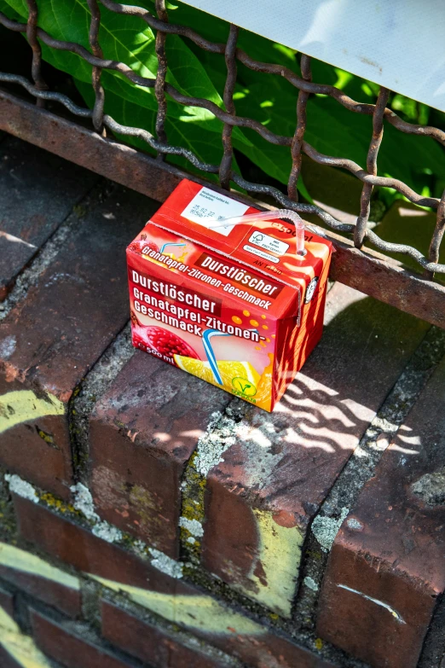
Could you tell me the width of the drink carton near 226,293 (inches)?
4.1 inches
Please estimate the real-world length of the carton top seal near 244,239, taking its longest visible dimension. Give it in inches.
3.8 inches
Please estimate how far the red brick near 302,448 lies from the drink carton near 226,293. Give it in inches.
4.1 inches
